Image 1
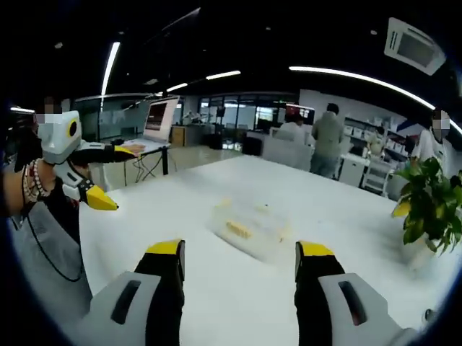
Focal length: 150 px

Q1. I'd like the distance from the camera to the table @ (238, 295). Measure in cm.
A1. 21.3 cm

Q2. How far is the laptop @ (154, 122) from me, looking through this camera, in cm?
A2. 75.0 cm

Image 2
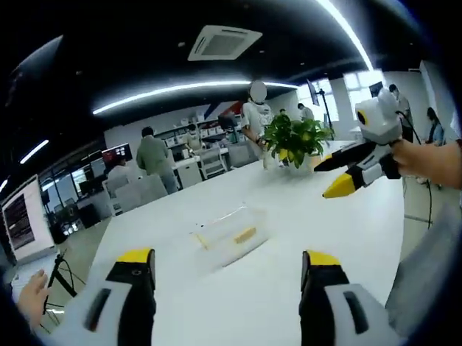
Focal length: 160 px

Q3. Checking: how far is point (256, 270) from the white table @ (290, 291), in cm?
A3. 9.7 cm

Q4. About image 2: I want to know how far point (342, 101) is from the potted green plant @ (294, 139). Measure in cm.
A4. 525.4 cm

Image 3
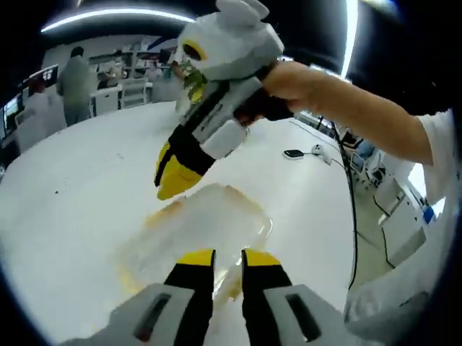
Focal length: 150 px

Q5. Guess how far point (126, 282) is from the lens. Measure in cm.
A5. 13.1 cm

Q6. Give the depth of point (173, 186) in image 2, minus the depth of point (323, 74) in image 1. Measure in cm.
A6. -96.7 cm

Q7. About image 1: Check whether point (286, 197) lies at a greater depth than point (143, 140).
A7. no

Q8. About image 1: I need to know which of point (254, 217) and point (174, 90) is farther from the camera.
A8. point (174, 90)

